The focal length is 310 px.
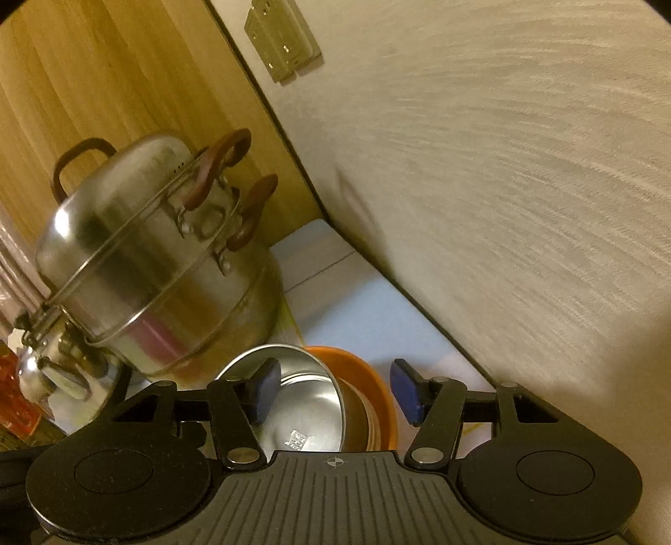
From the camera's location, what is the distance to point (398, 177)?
21.3 centimetres

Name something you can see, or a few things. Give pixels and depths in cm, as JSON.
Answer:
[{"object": "orange bowl", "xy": [369, 385], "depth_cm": 18.1}]

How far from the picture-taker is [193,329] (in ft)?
1.012

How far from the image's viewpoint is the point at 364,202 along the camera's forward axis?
0.331 metres

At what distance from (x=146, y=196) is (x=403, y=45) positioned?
251 millimetres

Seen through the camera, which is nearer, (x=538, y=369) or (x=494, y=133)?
(x=494, y=133)

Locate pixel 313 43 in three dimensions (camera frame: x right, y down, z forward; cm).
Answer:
(-1.0, -17.9, 17.9)

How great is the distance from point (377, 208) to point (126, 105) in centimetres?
44.3

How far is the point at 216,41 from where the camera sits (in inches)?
14.64

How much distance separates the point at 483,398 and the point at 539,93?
0.322 ft

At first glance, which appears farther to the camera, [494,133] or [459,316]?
[459,316]

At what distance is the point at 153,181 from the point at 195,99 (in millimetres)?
266

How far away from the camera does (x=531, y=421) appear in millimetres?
68

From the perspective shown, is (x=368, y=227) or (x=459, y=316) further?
(x=368, y=227)

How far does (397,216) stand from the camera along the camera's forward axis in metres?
0.263

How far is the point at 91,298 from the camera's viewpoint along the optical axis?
0.252m

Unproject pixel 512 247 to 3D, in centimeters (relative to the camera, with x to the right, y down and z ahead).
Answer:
(9.1, -1.9, 13.3)

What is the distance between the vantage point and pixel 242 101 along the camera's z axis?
445 millimetres
